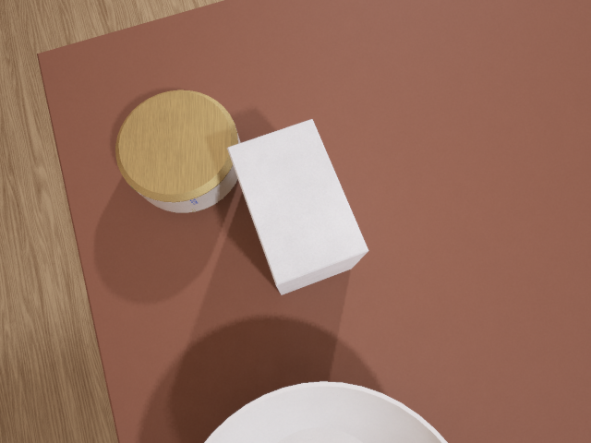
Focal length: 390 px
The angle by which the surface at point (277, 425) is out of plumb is 39°.
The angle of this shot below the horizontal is 75°.
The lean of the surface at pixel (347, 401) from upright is 32°.
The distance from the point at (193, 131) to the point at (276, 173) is 0.084 metres.
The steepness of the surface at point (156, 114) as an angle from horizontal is 0°.
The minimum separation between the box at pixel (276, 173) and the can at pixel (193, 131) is 0.006 metres.
